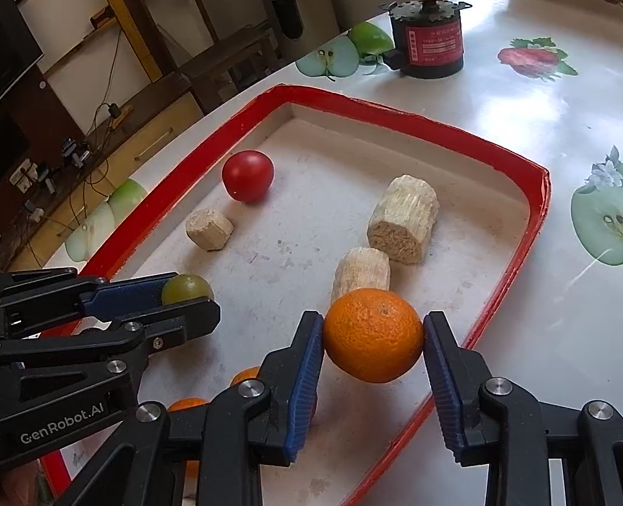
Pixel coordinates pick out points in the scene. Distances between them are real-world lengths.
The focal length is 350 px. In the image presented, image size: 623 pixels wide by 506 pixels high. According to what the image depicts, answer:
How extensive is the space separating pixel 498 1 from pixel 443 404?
448mm

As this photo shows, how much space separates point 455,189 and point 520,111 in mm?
96

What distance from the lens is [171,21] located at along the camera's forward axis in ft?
4.87

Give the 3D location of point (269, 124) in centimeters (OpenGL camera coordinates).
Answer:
(-3.4, 9.7, -25.6)

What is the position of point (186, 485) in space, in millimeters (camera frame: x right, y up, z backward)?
(-66, -113, -138)

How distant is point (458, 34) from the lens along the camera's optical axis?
221 mm

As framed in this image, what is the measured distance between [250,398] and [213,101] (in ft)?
5.21

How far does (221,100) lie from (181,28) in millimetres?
644

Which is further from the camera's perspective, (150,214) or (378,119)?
(150,214)

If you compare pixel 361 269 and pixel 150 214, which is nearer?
pixel 361 269

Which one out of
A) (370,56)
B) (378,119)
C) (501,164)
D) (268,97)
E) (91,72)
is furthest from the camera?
(91,72)

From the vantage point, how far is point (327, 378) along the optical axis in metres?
0.15

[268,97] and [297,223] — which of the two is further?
[268,97]

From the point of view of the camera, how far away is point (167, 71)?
65.81 inches

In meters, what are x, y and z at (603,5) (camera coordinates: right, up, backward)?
(0.347, 0.309, -0.236)

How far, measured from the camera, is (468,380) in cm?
7.9

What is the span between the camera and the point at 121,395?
0.305 ft

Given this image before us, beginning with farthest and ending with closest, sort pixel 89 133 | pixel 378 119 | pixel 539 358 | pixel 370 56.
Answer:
pixel 89 133 → pixel 370 56 → pixel 378 119 → pixel 539 358

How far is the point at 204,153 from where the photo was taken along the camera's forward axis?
233mm

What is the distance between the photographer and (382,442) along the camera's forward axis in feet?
0.41

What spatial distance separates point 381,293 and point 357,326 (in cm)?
1.6

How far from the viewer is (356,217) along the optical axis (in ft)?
0.62

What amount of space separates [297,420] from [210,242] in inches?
5.71
